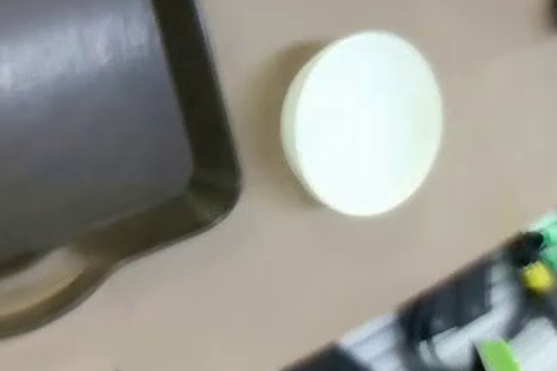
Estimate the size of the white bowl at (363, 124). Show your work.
Actual size: about 11.0 cm
Edges: (361, 31), (361, 215)
Size in pixels = 215 - 31 = 184 px
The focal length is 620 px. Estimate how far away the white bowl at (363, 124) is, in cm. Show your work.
Depth = focal length * actual size / size in pixels = 620 * 11.0 / 184 = 37.1 cm
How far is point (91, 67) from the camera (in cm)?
32.9
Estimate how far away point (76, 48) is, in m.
0.324
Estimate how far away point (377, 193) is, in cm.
38.0
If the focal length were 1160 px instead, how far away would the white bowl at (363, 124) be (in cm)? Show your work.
Depth = focal length * actual size / size in pixels = 1160 * 11.0 / 184 = 69.3 cm
